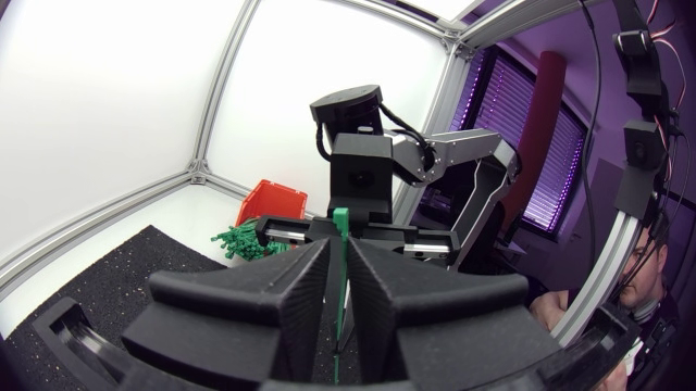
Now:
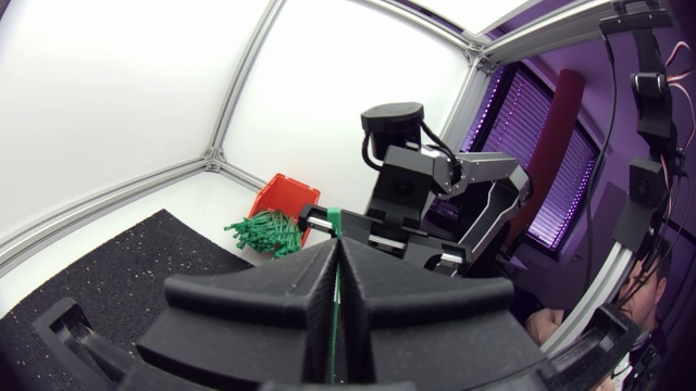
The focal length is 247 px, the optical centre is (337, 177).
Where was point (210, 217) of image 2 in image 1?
[198, 230]
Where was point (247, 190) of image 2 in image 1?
[234, 200]
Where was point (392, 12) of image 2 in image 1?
[366, 8]
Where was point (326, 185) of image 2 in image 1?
[313, 187]
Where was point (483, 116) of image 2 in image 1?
[467, 106]
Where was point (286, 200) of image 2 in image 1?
[273, 205]
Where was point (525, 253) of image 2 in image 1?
[523, 238]
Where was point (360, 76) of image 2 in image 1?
[338, 74]
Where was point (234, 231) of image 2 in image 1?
[221, 241]
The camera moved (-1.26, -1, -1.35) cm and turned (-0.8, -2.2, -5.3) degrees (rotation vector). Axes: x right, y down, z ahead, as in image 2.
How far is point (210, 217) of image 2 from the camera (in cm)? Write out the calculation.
Same point in image 1: (198, 230)
Lens distortion: too large to triangulate
Depth ~ 56.5 cm
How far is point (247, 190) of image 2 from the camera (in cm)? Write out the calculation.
Same point in image 1: (234, 200)
Lens distortion: too large to triangulate
Depth ~ 80.1 cm
